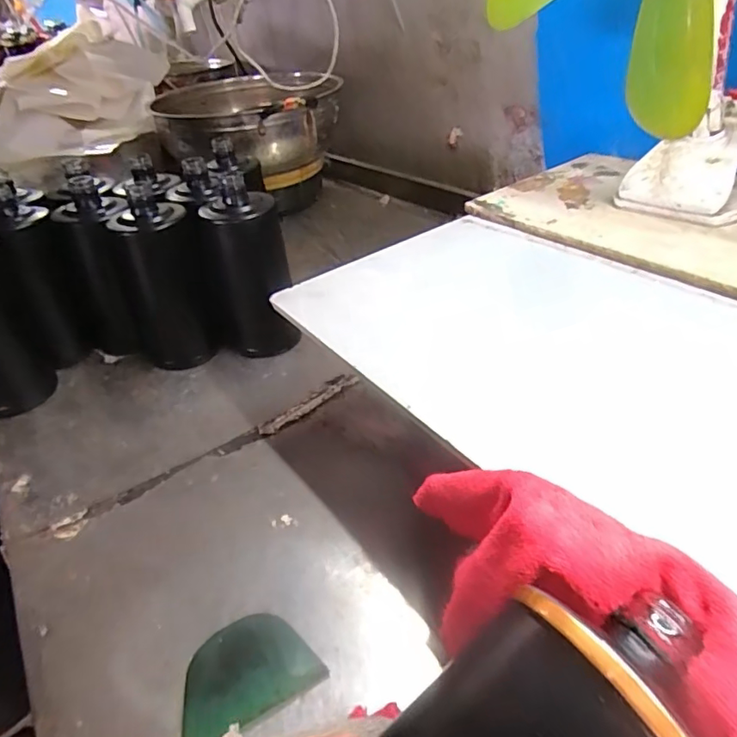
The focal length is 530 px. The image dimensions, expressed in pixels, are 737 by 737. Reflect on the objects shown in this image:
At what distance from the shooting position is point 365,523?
1.623 ft

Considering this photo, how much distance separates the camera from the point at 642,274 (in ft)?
1.389

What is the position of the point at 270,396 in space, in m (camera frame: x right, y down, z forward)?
(-0.101, 0.028, 0.549)

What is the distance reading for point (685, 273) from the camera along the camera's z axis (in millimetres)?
402

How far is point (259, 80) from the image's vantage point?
0.966m

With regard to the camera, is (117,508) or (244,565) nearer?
(244,565)

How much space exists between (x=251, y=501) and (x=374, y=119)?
741 mm

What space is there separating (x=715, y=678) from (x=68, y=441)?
0.521 m

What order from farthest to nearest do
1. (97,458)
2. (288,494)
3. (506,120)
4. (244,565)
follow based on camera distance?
(506,120) > (97,458) > (288,494) > (244,565)

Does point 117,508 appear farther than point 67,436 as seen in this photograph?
No

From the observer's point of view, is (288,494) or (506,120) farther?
(506,120)

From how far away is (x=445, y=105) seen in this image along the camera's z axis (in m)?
0.802

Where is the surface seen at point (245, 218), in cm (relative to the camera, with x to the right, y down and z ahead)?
(-12.2, -14.9, 51.7)

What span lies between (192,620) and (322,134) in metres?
0.722

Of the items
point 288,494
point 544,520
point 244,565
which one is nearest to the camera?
point 544,520

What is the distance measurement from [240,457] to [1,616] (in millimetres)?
338

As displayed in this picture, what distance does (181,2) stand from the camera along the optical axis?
2.390 feet

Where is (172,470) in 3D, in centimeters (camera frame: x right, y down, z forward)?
(-17.1, 8.9, 47.2)

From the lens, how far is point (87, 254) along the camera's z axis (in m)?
0.554

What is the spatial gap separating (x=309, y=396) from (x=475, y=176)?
0.520 meters

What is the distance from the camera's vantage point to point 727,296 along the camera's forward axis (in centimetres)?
37.9

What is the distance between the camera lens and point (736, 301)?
0.375 meters

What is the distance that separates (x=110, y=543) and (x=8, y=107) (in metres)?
0.964
